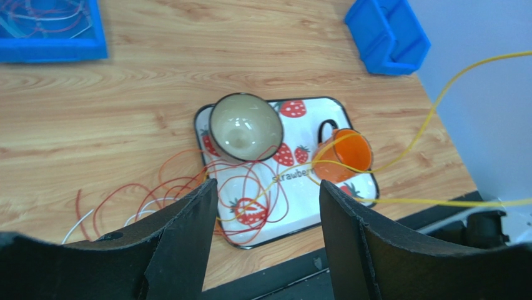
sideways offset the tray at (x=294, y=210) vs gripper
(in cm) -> 4.4 cm to the right
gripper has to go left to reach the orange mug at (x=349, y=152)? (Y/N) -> N
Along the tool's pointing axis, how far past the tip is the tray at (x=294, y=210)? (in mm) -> around 155 mm
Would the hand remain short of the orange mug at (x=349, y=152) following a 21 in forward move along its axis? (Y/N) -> N
